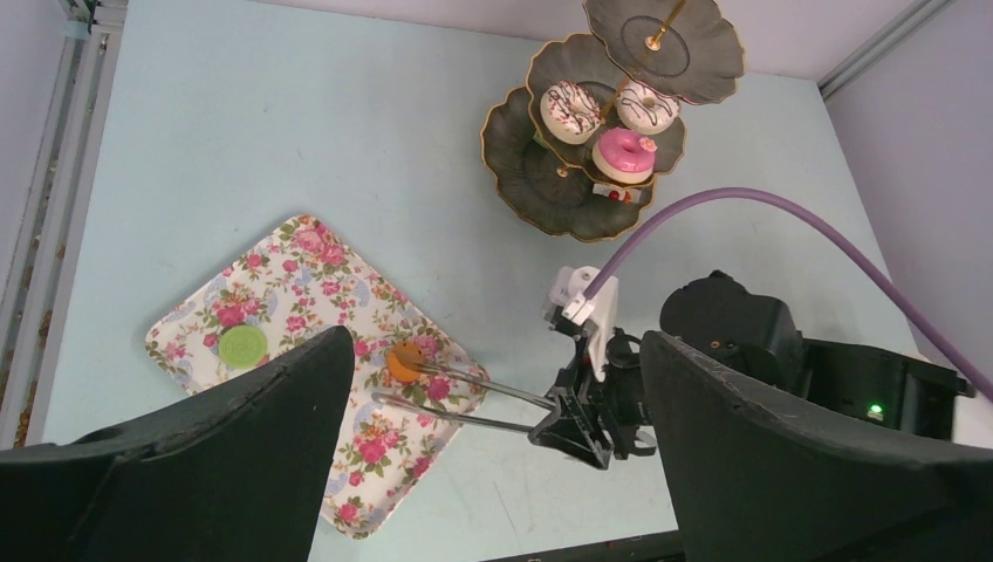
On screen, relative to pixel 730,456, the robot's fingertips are higher.
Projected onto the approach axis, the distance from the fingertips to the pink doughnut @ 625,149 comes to 375 mm.
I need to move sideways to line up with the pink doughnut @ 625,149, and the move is 140 mm to the right.
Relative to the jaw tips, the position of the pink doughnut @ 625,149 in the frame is higher.
